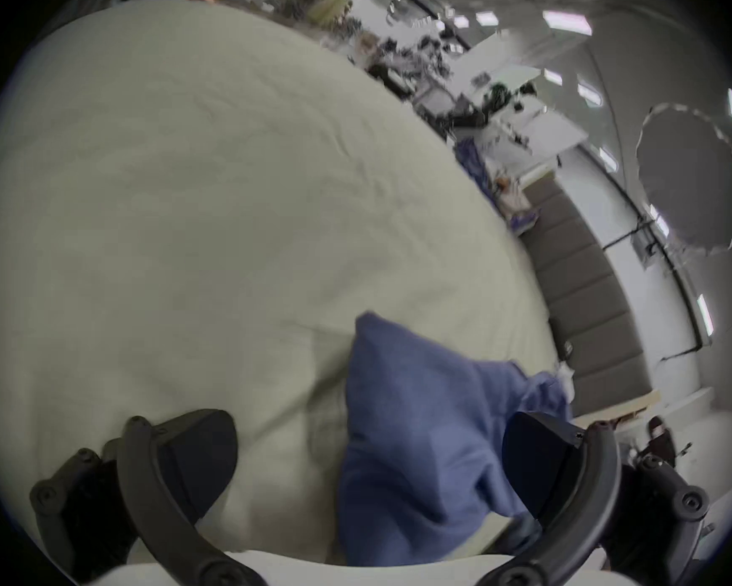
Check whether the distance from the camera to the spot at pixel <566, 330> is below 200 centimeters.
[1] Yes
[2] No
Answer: 1
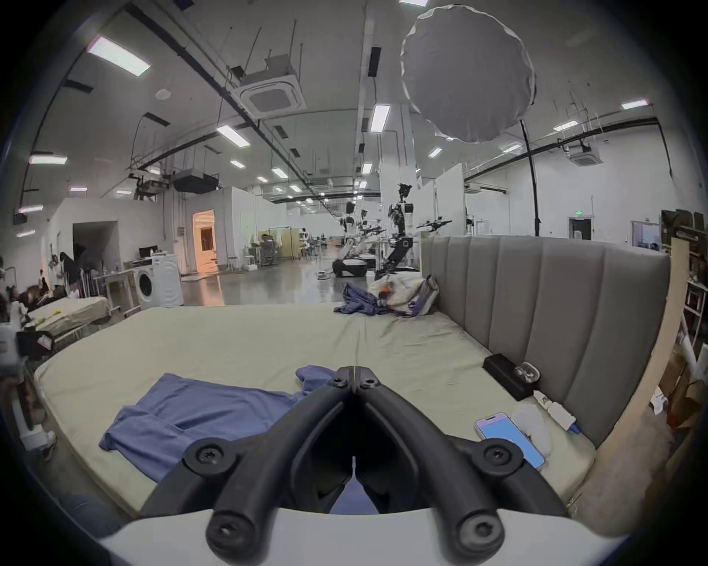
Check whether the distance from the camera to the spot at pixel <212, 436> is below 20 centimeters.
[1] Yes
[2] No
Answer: 2
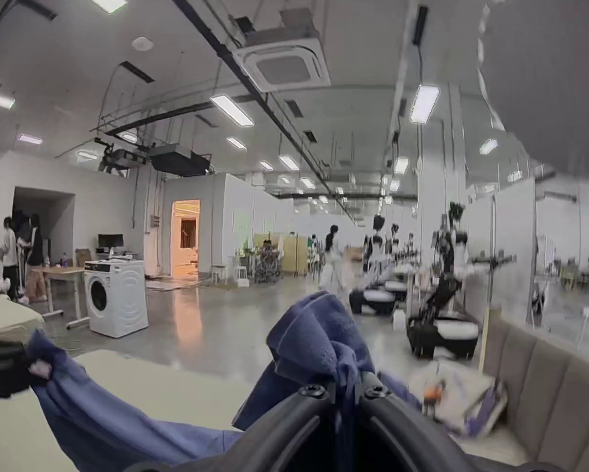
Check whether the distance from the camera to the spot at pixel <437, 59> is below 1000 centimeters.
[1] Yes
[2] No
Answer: 1
